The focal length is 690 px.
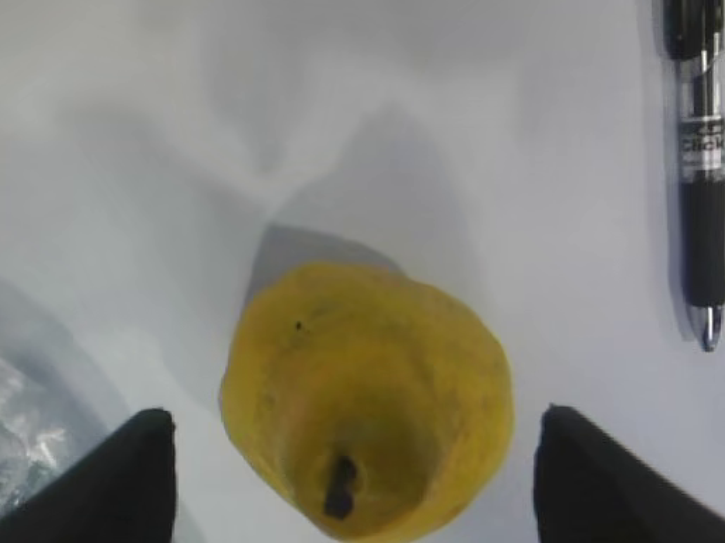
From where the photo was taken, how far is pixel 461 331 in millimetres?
201

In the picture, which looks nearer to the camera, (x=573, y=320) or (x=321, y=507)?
(x=321, y=507)

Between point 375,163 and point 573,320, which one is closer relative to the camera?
point 375,163

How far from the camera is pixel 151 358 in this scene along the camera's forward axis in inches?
7.72

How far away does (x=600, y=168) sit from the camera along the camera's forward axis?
20.9 centimetres

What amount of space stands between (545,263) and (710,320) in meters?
0.057

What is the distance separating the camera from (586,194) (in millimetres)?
210

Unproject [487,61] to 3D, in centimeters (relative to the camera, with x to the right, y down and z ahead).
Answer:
(3.5, -5.9, 19.7)

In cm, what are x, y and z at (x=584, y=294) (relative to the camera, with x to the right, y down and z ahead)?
(6.9, 0.7, 21.7)

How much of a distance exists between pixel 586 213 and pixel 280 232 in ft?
0.301

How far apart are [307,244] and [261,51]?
0.054 meters

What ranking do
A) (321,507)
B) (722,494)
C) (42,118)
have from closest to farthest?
1. (321,507)
2. (42,118)
3. (722,494)

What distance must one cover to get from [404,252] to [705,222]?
92 mm

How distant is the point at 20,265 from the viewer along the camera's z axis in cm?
18.5

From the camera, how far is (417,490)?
0.134 m

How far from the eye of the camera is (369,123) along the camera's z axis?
19.4 centimetres

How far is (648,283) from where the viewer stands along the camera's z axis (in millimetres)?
221

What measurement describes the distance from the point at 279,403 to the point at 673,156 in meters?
0.143

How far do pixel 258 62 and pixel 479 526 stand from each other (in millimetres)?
160

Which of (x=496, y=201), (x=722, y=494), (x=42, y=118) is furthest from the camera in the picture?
(x=722, y=494)

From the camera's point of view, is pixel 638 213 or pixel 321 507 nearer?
pixel 321 507

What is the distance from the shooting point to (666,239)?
219 millimetres

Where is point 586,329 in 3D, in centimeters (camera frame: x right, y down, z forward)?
(7.0, 1.8, 22.0)
